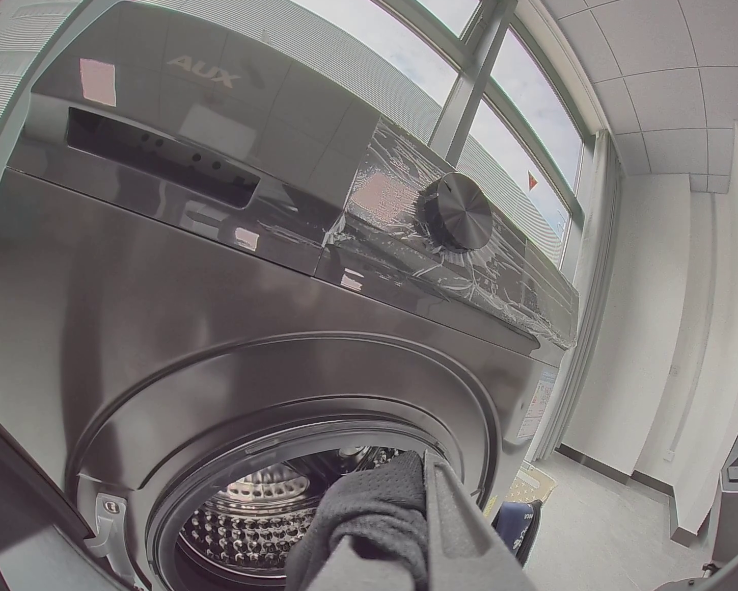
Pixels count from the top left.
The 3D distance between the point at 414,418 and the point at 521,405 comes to 165 mm.
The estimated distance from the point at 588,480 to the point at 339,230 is 2388 mm.
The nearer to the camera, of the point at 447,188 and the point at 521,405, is the point at 447,188.
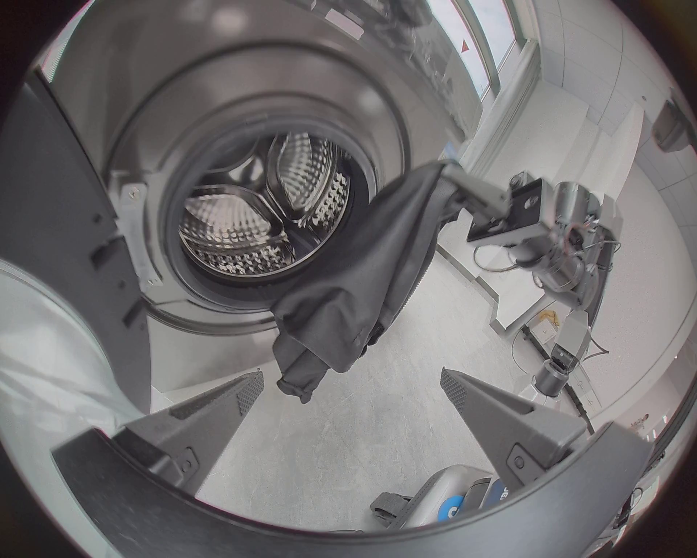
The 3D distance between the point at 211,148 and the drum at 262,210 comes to 399 mm.
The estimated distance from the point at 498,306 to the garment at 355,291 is 2387 mm.
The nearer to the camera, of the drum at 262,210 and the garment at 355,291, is the garment.
